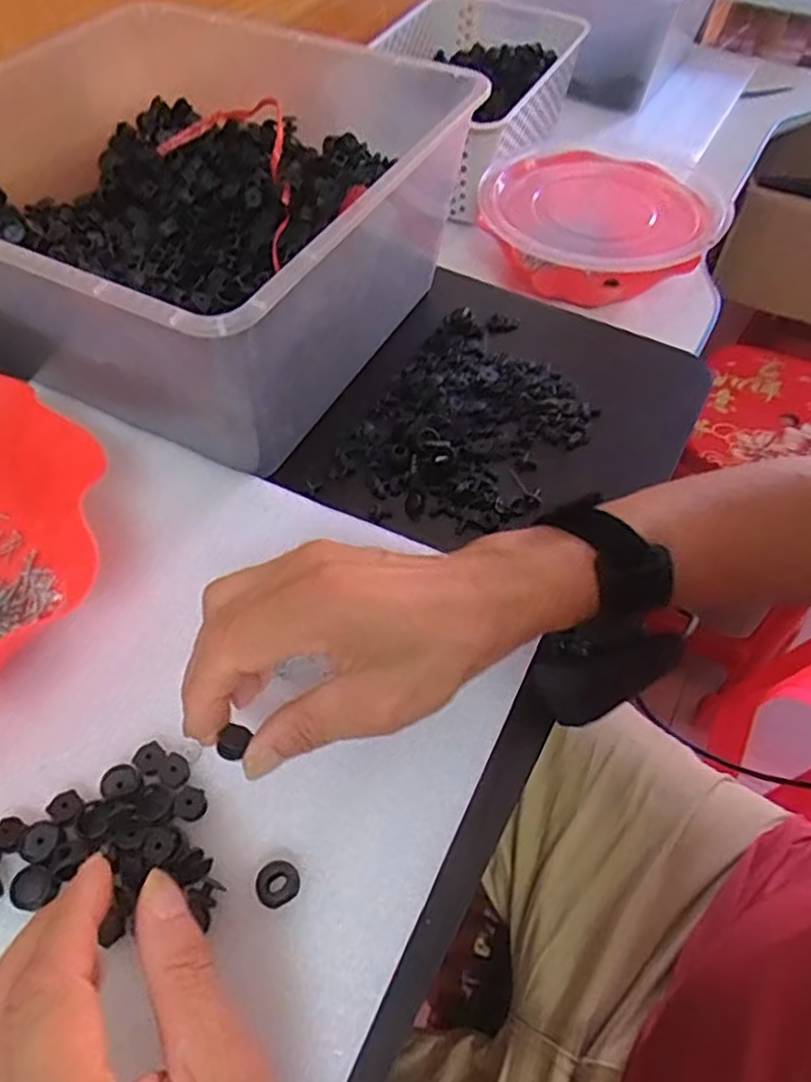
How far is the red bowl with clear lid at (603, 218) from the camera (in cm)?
69.9
